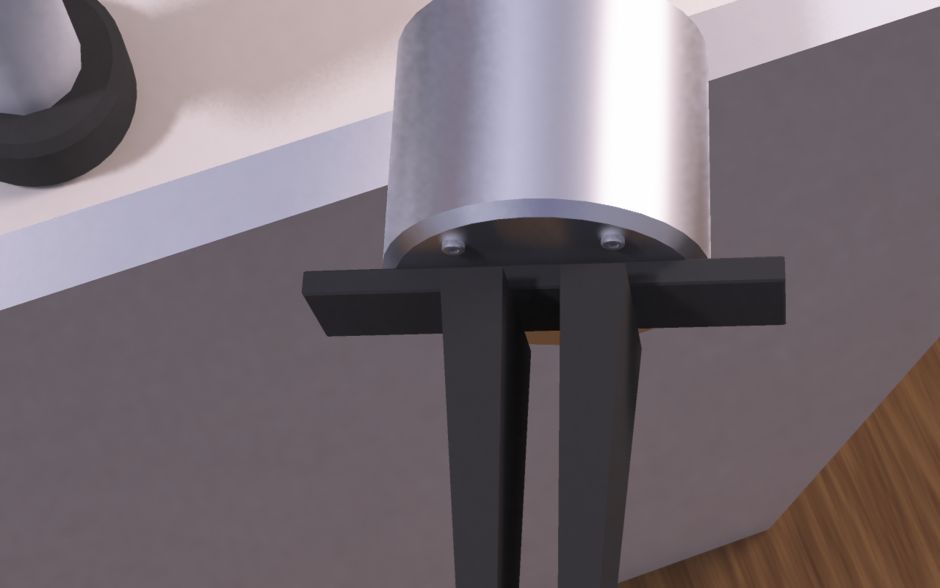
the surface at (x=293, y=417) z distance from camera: 66.0 cm
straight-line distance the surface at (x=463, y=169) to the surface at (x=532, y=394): 37.7 cm
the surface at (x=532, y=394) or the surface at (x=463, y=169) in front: The surface at (x=463, y=169)
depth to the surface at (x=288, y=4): 71.3 cm
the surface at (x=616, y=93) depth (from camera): 38.6 cm
